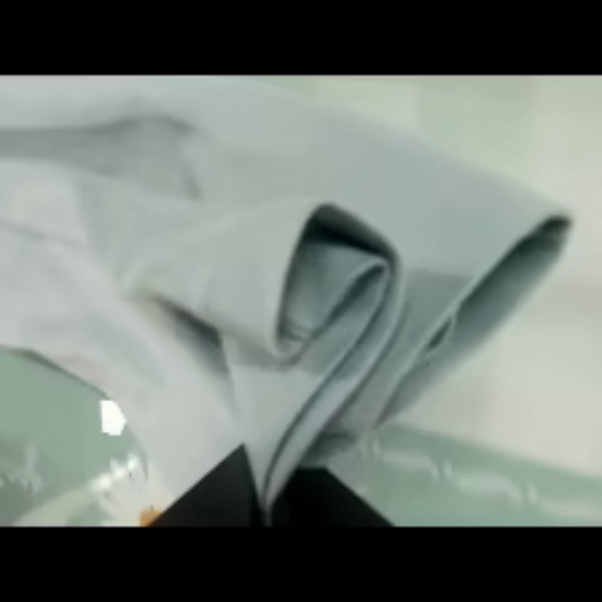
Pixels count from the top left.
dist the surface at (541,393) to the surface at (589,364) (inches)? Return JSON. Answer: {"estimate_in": 0.8}
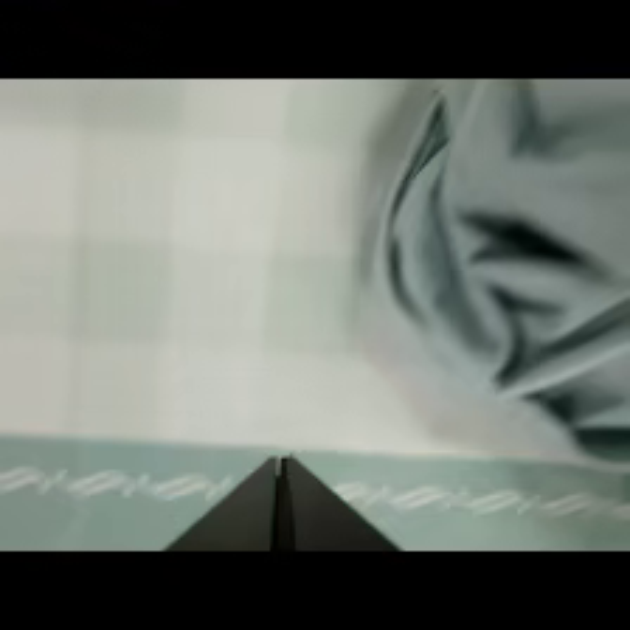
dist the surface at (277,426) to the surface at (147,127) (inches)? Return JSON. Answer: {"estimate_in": 5.5}
